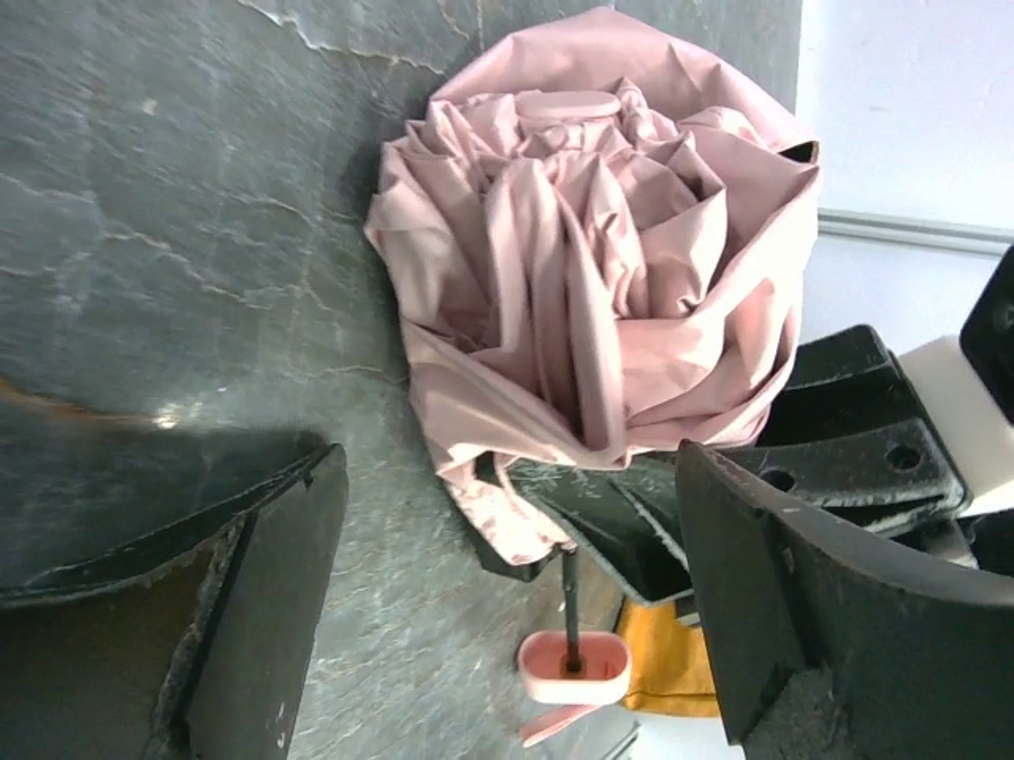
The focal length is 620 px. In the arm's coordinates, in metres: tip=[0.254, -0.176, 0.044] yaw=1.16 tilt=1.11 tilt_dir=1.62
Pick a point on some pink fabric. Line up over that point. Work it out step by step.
Pink fabric: pixel (593, 222)
Going straight down, the gripper lands at: (440, 442)
Error right in the image ≈ 0.007 m
Error up in the image ≈ 0.057 m
Image right, in the arm's axes = (cos(yaw), sin(yaw)) = (cos(1.16), sin(1.16)) = (0.399, 0.917)
Image up, in the arm's axes = (-sin(yaw), cos(yaw)) = (-0.917, 0.399)
Move = error right × image right + error up × image up = 0.007 × (0.399, 0.917) + 0.057 × (-0.917, 0.399) = (-0.049, 0.029) m
New position = tip + move = (0.254, -0.176) + (-0.049, 0.029) = (0.205, -0.147) m
Distance to move = √((-0.049)² + 0.029²) = 0.057 m
Lined up already (within 0.02 m)? 0.057 ≥ 0.02, so no
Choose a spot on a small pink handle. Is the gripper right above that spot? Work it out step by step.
Small pink handle: pixel (536, 735)
Going straight down, the gripper lands at: (440, 442)
Error right in the image ≈ 0.103 m
Error up in the image ≈ -0.263 m
Image right, in the arm's axes = (cos(yaw), sin(yaw)) = (cos(1.16), sin(1.16)) = (0.399, 0.917)
Image up, in the arm's axes = (-sin(yaw), cos(yaw)) = (-0.917, 0.399)
Move = error right × image right + error up × image up = 0.103 × (0.399, 0.917) + (-0.263) × (-0.917, 0.399) = (0.282, -0.010) m
New position = tip + move = (0.254, -0.176) + (0.282, -0.010) = (0.536, -0.186) m
Distance to move = √(0.282² + (-0.010)²) = 0.282 m
Lined up (within 0.02 m)? 0.282 ≥ 0.02, so no
